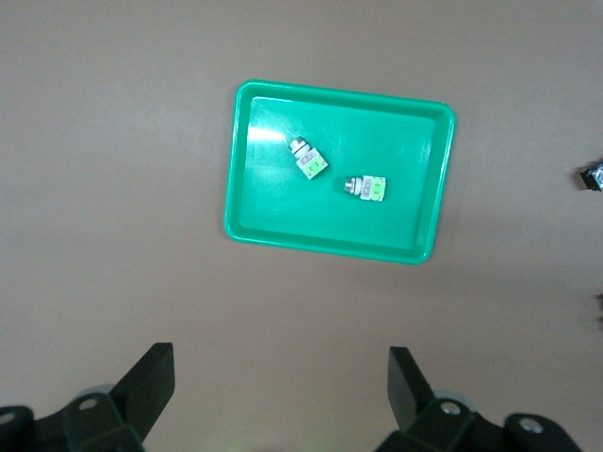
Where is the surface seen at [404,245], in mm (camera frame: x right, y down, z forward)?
(167, 25, 608)

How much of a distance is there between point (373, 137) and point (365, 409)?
1.586 ft

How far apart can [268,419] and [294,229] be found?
0.364 metres

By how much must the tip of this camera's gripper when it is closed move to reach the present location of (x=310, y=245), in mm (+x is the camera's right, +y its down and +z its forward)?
(20, -37, 430)

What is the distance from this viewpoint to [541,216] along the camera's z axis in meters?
0.593

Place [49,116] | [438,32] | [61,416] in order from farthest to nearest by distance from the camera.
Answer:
[49,116], [438,32], [61,416]

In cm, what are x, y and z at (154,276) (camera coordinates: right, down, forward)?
(-26.2, 8.1, 63.5)

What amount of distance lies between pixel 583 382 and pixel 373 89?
62.7 cm

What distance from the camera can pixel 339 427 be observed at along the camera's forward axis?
673 mm

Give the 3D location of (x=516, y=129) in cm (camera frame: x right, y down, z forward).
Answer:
(33.4, -15.8, 57.0)

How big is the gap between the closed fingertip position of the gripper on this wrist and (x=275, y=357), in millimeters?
518

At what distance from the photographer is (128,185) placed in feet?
1.996

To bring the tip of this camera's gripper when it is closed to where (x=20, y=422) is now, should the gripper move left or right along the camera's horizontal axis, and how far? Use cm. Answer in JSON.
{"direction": "left", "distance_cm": 6.5}

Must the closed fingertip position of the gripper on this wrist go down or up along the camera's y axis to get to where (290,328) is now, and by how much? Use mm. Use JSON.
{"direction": "down", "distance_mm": 110}

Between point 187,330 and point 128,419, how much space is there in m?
0.571

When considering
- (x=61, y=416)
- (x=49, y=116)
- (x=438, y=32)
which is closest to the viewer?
(x=61, y=416)

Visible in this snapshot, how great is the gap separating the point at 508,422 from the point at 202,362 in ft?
2.098

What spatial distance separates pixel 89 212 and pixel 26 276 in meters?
0.171

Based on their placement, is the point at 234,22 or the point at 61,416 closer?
the point at 61,416

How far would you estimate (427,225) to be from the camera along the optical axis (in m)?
0.581

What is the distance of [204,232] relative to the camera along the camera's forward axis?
61.8 centimetres

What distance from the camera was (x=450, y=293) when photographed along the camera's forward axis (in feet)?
2.036

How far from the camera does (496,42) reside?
54.9 centimetres

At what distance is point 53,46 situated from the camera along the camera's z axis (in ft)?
1.881

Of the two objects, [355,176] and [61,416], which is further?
[355,176]

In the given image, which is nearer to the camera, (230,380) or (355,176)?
(355,176)

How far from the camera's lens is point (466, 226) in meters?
0.600
